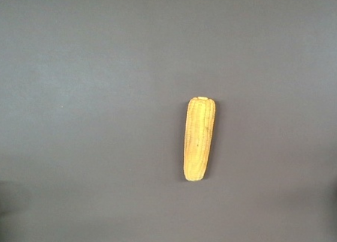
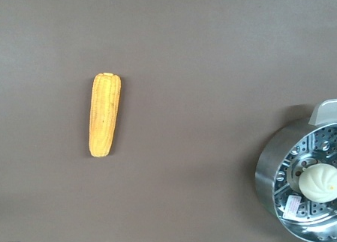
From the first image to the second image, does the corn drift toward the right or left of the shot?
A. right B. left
B. left
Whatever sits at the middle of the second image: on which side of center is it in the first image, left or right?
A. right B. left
A. right
